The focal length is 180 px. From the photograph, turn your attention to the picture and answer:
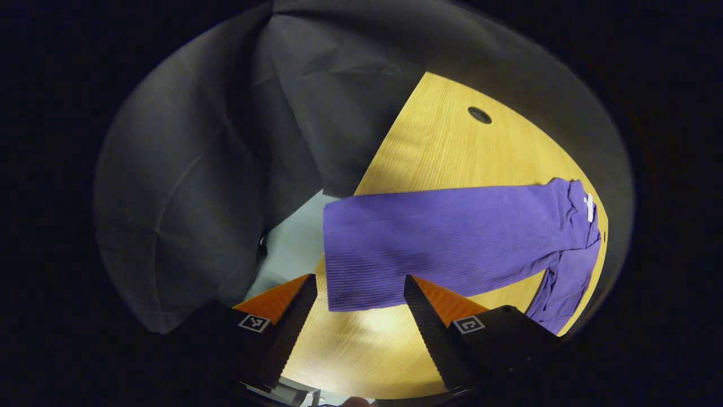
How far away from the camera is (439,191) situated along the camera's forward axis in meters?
0.19

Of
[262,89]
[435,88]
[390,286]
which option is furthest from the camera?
[262,89]

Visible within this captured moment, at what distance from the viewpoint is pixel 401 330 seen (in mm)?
140

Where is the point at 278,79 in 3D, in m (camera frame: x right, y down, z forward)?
(-0.241, -0.428, 0.361)

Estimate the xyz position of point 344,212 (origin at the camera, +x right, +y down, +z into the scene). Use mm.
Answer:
(-17, 6, 185)

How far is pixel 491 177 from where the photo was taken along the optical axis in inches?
8.12

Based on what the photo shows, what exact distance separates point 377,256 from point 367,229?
32mm

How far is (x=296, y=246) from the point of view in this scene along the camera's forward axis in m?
0.64

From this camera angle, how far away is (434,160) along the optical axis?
0.21 metres

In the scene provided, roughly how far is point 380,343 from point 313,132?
0.61m

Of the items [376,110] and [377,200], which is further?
[376,110]

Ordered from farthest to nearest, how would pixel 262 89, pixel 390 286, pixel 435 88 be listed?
pixel 262 89 > pixel 435 88 > pixel 390 286

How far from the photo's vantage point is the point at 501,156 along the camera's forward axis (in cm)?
22.1

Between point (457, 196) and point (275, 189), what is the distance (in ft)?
1.91

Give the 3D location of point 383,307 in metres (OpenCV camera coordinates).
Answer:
(0.022, 0.108, 0.149)

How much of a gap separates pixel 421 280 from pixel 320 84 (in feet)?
1.85

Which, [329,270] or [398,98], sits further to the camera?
[398,98]

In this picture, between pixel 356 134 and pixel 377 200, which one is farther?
pixel 356 134

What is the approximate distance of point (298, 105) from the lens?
0.45 m

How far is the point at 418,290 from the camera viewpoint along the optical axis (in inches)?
4.40

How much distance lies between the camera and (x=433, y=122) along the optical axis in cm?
23.4

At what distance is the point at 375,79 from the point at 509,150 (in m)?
0.39

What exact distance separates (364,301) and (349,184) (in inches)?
24.36
